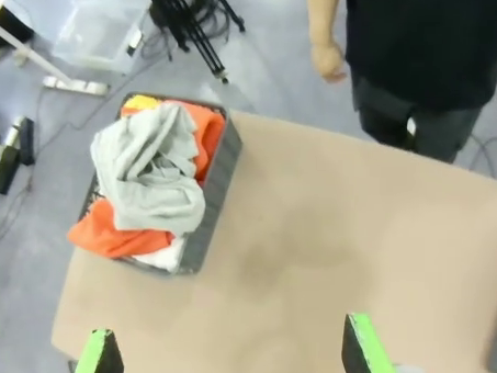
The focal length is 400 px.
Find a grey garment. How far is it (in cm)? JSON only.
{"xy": [143, 154], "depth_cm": 52.8}
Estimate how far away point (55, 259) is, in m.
1.85
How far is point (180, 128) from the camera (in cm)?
57.9
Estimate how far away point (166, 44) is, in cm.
188.9
